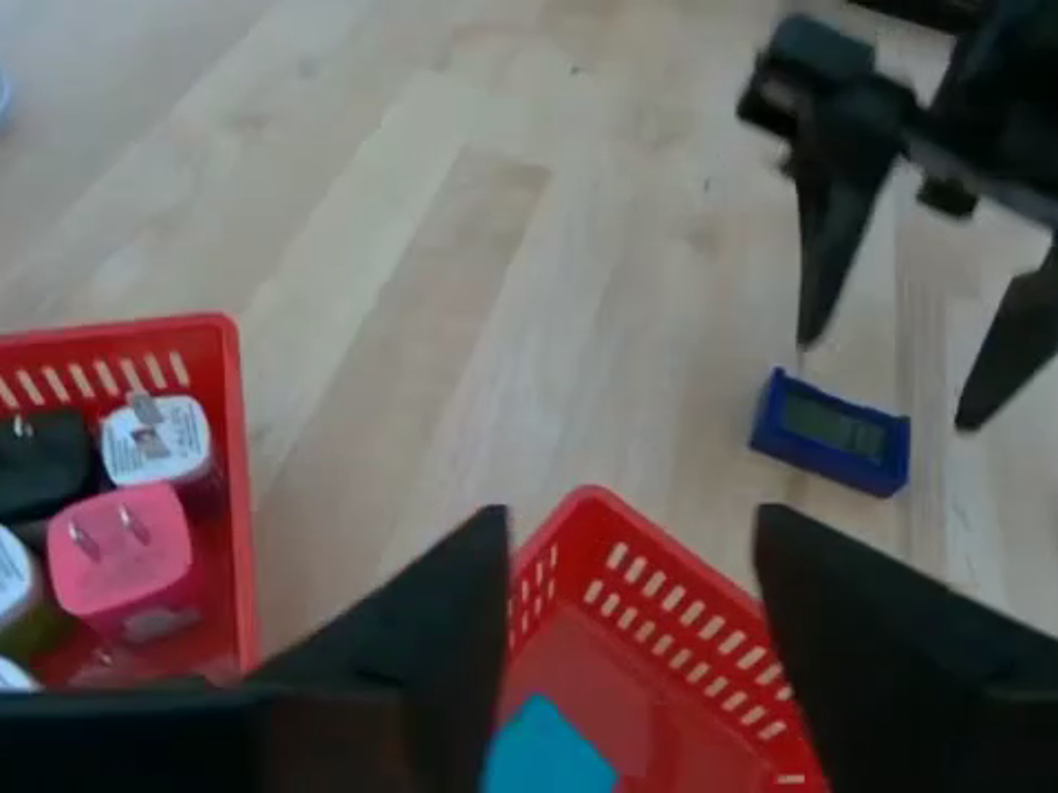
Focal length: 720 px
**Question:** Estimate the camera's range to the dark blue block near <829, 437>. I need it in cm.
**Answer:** The dark blue block near <829, 437> sits about 29.4 cm away.

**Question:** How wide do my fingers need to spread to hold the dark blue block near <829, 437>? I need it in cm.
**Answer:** I'd say 3.2 cm.

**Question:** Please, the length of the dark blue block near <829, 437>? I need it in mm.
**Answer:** Estimated 64 mm.

